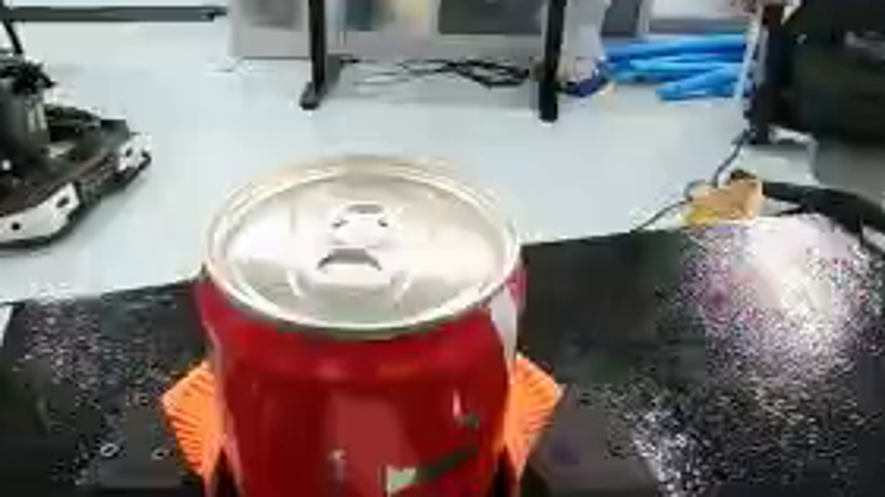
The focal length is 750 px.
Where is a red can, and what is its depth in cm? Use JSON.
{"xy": [360, 294], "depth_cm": 12.1}
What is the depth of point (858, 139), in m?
1.66
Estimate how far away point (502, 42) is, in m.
3.09
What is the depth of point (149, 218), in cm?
207.8
